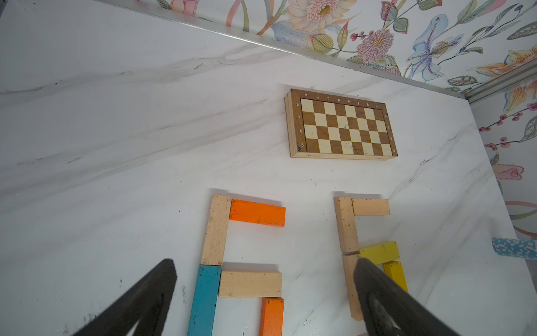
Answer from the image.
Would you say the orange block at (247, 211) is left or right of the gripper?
Left

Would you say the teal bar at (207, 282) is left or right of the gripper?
Left

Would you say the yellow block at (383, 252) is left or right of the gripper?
Right

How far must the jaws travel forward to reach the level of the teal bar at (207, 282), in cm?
9.2 cm

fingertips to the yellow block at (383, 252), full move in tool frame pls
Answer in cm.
Right: 21.4 cm, then down: 20.3 cm, then forward: 17.5 cm

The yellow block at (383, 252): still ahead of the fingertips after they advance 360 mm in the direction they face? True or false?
False

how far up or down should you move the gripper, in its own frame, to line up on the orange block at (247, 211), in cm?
Down: 10.3 cm

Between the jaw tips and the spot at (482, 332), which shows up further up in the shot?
The jaw tips

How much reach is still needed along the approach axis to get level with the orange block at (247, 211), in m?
0.163 m

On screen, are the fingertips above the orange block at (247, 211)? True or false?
False

